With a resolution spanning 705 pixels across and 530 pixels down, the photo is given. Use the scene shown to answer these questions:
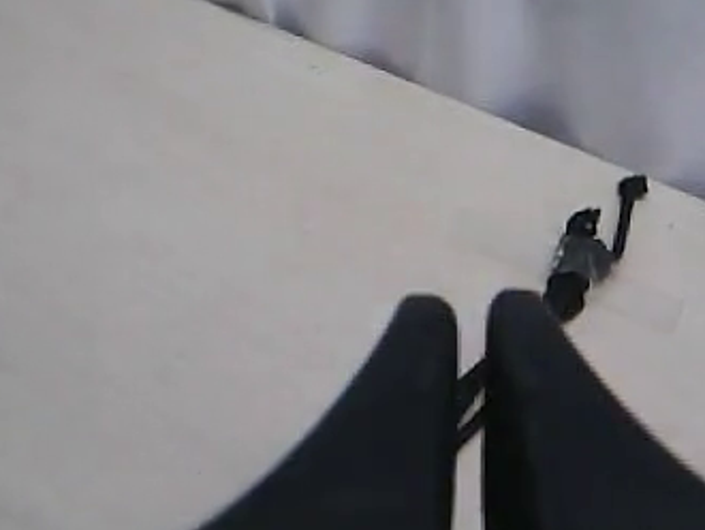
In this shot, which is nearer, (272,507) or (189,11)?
(272,507)

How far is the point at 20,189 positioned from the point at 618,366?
364 mm

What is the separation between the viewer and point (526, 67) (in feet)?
2.312

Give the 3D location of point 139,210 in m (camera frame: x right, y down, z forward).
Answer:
(-0.126, -0.033, 0.640)

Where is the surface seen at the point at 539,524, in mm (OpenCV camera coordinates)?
(13, 17, 73)

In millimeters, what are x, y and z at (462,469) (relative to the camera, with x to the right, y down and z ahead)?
(52, 95, 510)

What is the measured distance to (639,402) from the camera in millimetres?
546

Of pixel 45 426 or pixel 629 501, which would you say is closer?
pixel 629 501

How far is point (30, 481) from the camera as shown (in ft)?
1.632

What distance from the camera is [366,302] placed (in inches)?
23.26

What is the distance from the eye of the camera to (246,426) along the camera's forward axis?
524mm

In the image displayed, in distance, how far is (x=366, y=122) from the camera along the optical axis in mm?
722

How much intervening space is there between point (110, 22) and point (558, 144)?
1.160ft

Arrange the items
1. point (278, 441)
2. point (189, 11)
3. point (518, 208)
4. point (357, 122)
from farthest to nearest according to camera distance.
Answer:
point (189, 11)
point (357, 122)
point (518, 208)
point (278, 441)

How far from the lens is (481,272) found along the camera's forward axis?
613 millimetres

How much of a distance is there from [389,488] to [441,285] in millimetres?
529

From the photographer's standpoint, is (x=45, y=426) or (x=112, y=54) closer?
(x=45, y=426)

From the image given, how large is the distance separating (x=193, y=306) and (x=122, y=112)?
0.639ft

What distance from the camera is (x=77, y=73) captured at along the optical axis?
2.447 ft

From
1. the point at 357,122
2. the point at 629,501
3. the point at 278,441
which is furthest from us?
the point at 357,122

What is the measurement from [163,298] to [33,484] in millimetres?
124

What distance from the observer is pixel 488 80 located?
0.730 meters

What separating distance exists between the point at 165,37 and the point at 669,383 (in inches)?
17.75
